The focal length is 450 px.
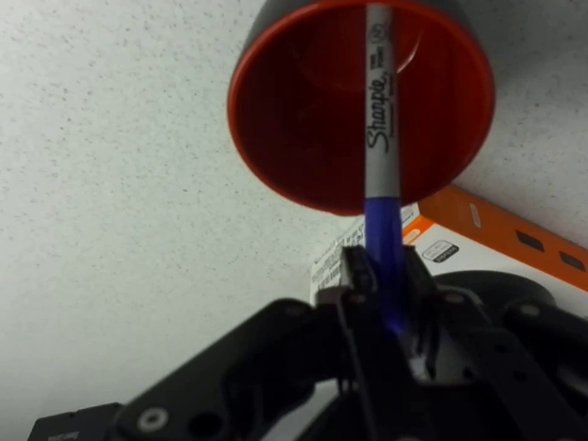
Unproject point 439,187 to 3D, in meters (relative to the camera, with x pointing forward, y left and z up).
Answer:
(0.166, -0.054, 0.012)

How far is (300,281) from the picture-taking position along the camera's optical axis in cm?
37.3

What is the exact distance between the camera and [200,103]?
0.827 feet

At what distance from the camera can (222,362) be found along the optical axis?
100 mm

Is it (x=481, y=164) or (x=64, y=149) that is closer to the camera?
(x=481, y=164)

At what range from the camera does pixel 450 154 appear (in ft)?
0.54

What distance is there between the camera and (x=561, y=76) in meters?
0.22

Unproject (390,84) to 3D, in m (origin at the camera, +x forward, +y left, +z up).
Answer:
(0.164, -0.035, 0.050)

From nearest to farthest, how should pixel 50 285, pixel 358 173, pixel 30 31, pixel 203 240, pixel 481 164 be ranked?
1. pixel 358 173
2. pixel 30 31
3. pixel 481 164
4. pixel 203 240
5. pixel 50 285

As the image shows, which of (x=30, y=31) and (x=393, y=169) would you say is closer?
(x=393, y=169)

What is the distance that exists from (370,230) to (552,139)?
154mm

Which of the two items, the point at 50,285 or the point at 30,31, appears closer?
the point at 30,31

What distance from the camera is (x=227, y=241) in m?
0.34

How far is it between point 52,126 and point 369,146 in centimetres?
20.9

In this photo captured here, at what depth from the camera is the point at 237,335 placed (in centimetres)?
11.0

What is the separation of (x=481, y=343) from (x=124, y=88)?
0.738 ft

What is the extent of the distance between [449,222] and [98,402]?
60.0 cm

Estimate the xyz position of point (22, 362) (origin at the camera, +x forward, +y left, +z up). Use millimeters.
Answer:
(557, 335, -176)

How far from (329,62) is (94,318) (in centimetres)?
36.8

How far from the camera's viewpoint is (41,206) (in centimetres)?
33.1

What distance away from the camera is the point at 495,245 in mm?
259

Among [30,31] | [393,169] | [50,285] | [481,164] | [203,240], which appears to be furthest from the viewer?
[50,285]

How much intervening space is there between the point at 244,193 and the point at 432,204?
0.400 feet
